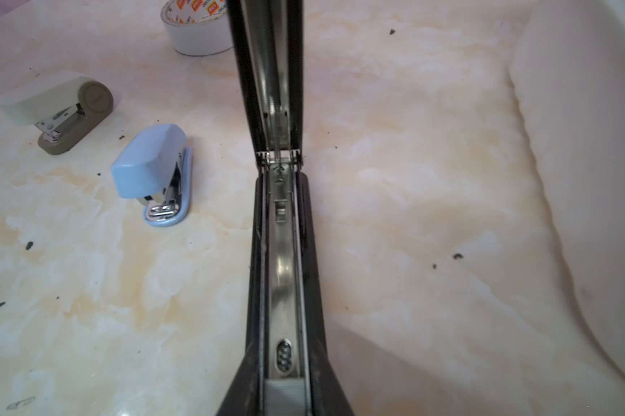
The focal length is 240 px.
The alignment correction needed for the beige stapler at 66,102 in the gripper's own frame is 17 cm to the left and 8 cm up.
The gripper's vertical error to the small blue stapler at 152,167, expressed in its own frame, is 5 cm up.
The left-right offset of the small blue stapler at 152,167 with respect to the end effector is 7 cm to the left.
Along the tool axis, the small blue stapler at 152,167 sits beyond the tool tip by 6 cm.
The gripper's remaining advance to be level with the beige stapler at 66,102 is 14 cm.
